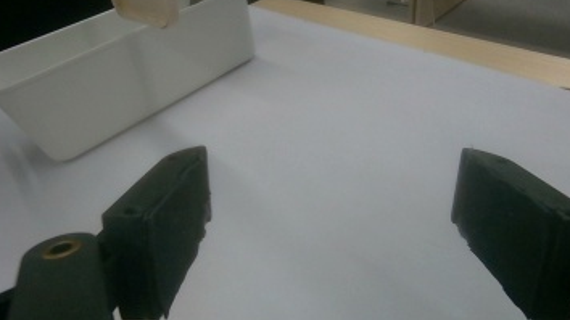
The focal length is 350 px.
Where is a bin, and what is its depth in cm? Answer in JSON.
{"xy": [111, 77], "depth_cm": 33.9}
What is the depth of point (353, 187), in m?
0.276
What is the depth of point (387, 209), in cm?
25.6
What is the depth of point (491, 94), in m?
0.338
